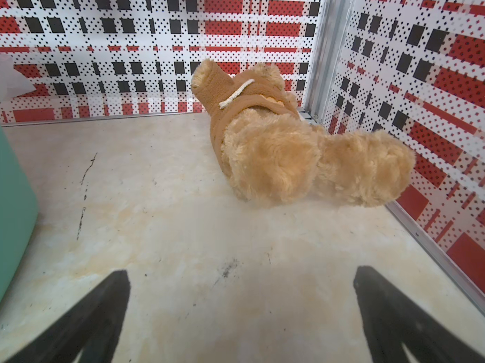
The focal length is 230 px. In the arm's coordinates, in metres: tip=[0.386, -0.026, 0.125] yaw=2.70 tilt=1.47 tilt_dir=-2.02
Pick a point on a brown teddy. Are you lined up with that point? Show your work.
Brown teddy: pixel (282, 152)
Where the gripper would land, going straight down: below the picture
Error right in the picture ≈ 0.027 m
Error up in the picture ≈ 0.085 m
Picture right, in the arm's axes = (cos(yaw), sin(yaw)) = (cos(2.70), sin(2.70)) = (-0.904, 0.427)
Picture up, in the arm's axes = (-sin(yaw), cos(yaw)) = (-0.427, -0.904)
Move = error right × picture right + error up × picture up = 0.027 × (-0.904, 0.427) + 0.085 × (-0.427, -0.904) = (-0.061, -0.065) m
Goal = tip + move = (0.386, -0.026) + (-0.061, -0.065) = (0.325, -0.091) m
Distance to move = √((-0.061)² + (-0.065)²) = 0.089 m
Lined up (within 0.02 m)? 0.089 ≥ 0.02, so no
